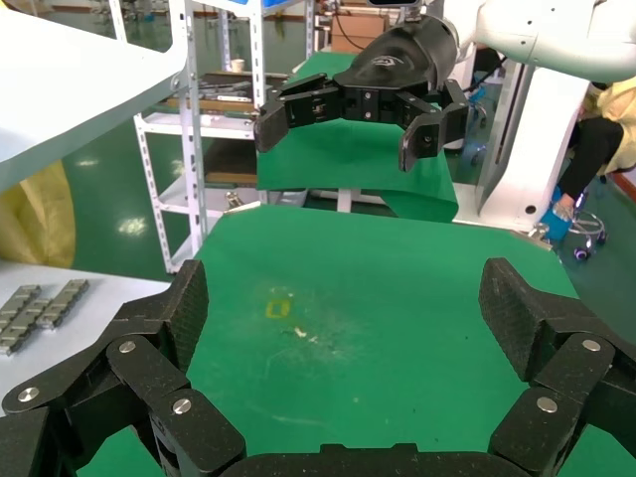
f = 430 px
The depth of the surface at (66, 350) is 0.65 m.
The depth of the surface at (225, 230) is 0.75 m.
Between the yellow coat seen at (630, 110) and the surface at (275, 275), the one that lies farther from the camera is the yellow coat seen at (630, 110).
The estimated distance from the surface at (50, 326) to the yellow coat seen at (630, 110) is 2.35 m.
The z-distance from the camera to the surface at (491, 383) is 0.50 m.
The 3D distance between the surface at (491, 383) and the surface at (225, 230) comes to 0.47 m.
